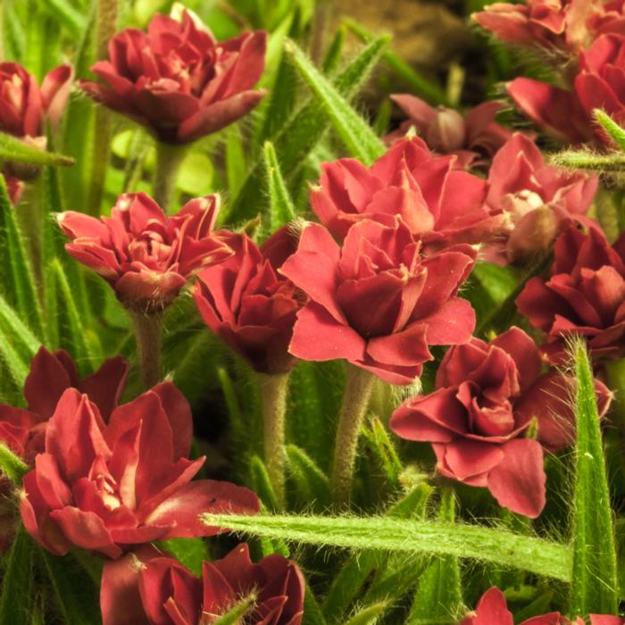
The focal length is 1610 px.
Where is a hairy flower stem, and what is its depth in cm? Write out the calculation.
Pixel: (350, 432)
Endpoints: (337, 505), (359, 368)
Size in pixels = sqrt((359 - 337)^2 + (505 - 368)^2) = 139 px
Real size: about 1.9 cm
Distance = focal length * real size / size in pixels = 1610 * 1.9 / 139 = 22.0 cm
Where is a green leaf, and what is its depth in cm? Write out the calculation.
Pixel: (410, 538)
Endpoints: (204, 517), (570, 557)
Size in pixels = sqrt((570 - 204)^2 + (557 - 517)^2) = 368 px
Real size: about 4.6 cm
Distance = focal length * real size / size in pixels = 1610 * 4.6 / 368 = 20.1 cm
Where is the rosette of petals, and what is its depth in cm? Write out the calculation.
Pixel: (120, 477)
Endpoints: (24, 484), (253, 493)
Size in pixels = sqrt((253 - 24)^2 + (493 - 484)^2) = 229 px
Real size: about 2.9 cm
Distance = focal length * real size / size in pixels = 1610 * 2.9 / 229 = 20.4 cm
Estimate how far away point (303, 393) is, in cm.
25.0
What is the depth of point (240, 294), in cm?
21.4
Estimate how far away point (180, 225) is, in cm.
21.8
